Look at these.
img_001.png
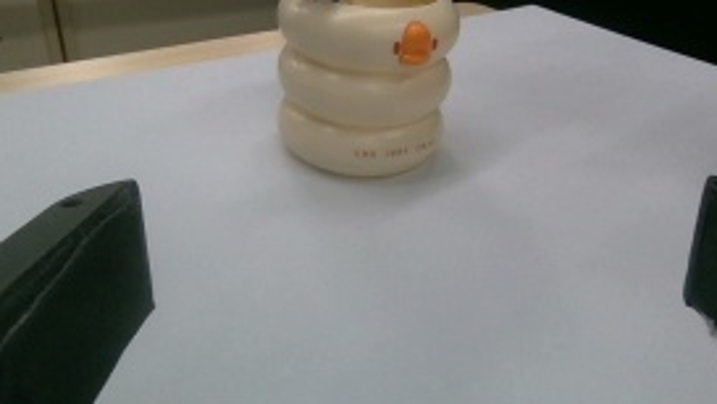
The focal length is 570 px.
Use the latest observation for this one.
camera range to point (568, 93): 46 centimeters
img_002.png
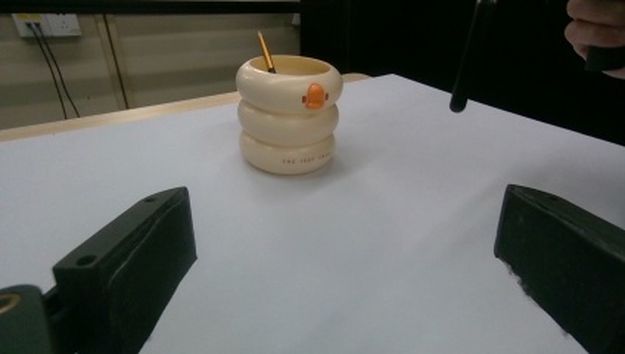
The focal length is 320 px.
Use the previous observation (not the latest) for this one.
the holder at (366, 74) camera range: 29 centimeters
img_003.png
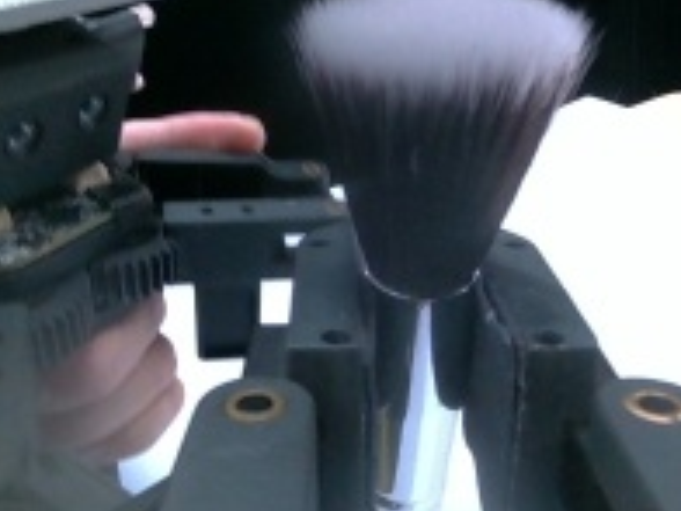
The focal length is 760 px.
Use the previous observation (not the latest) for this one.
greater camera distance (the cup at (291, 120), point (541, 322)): the cup at (291, 120)
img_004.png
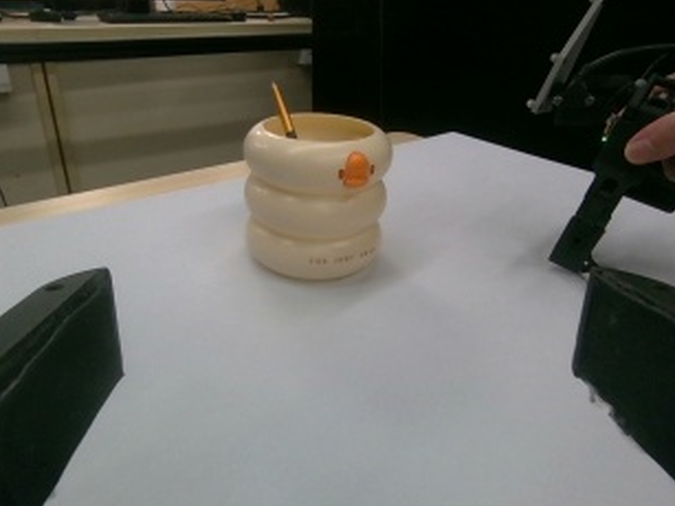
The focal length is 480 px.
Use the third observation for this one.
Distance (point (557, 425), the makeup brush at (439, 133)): 3 centimeters
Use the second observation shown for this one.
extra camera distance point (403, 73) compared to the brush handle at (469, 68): 106 centimeters
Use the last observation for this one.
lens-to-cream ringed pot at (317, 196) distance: 30 centimeters
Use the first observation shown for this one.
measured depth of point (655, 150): 39 centimeters
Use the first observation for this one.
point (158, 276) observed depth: 25 centimeters
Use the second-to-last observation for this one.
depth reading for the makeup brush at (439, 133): 8 centimeters
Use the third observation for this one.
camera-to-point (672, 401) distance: 7 centimeters
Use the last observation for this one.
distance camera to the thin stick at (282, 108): 35 centimeters
